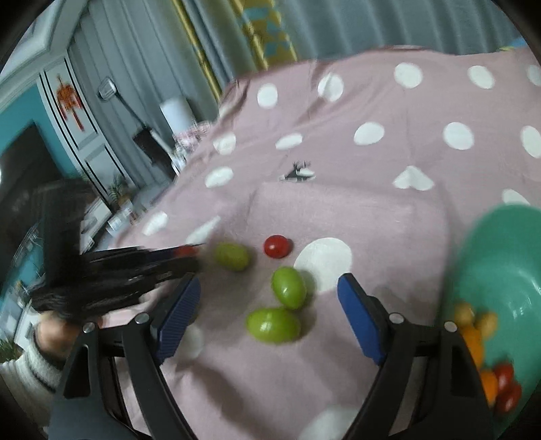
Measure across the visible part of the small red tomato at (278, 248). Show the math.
Real size ≈ 2.9 cm
Edge pixels: (278, 235), (278, 259)
Apparent size = 259 - 235 = 24 px
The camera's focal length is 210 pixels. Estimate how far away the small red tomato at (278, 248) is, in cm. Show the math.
Depth = focal length · real size / apparent size = 210 · 2.9 / 24 = 25.4 cm
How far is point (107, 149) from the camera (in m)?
1.72
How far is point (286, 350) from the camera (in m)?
0.16
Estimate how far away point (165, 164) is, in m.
1.30
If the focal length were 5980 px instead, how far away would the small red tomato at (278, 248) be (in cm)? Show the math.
Depth = focal length · real size / apparent size = 5980 · 2.9 / 24 = 722.6 cm
